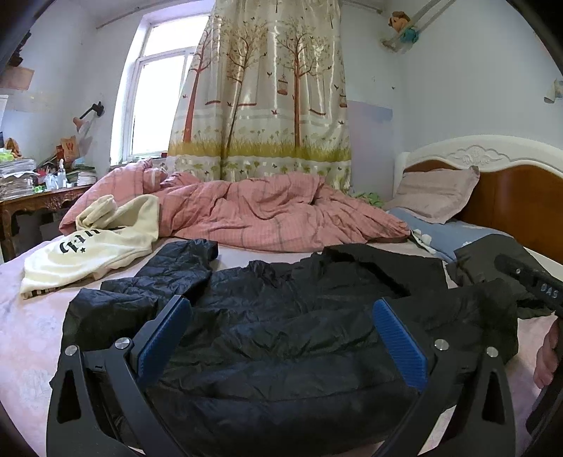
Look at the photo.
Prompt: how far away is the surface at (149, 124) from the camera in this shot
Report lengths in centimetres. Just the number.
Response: 137.1

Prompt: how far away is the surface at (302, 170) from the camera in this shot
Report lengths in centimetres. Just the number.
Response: 135.1

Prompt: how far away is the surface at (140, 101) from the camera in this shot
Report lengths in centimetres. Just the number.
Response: 129.3

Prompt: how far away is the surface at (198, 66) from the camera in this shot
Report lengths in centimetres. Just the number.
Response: 103.4

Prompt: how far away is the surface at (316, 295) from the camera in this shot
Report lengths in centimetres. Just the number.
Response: 36.9

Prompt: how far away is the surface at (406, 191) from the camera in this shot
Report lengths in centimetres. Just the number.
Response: 112.5

